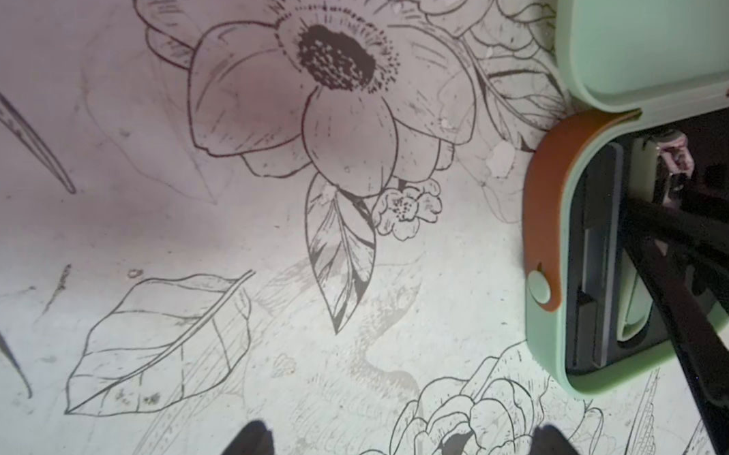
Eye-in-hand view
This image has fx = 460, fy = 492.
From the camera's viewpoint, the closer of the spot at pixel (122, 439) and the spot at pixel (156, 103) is the spot at pixel (156, 103).
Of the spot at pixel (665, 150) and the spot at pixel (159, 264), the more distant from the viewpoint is the spot at pixel (665, 150).
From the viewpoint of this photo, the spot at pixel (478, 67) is 0.141 metres away.
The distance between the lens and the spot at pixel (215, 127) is 0.124 metres.
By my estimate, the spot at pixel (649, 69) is 0.147 metres from the camera.
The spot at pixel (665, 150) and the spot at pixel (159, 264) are 0.170 metres apart.
